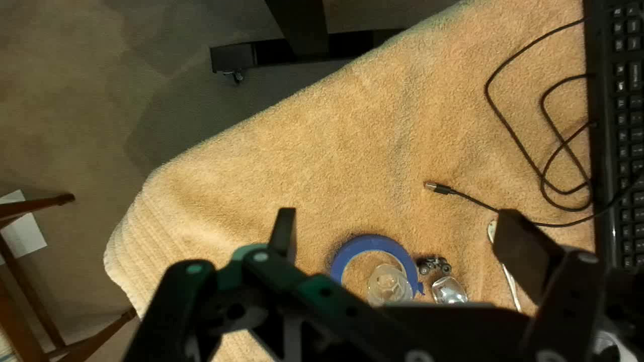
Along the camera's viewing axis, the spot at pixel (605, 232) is 44.8 cm out.
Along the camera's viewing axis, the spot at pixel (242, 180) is 46.9 cm out.
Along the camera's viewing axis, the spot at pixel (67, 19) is 120.4 cm out.
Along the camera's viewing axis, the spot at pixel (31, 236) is 127.8 cm out.
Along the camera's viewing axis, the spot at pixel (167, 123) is 122.9 cm out.
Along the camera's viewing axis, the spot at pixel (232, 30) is 118.4 cm out.
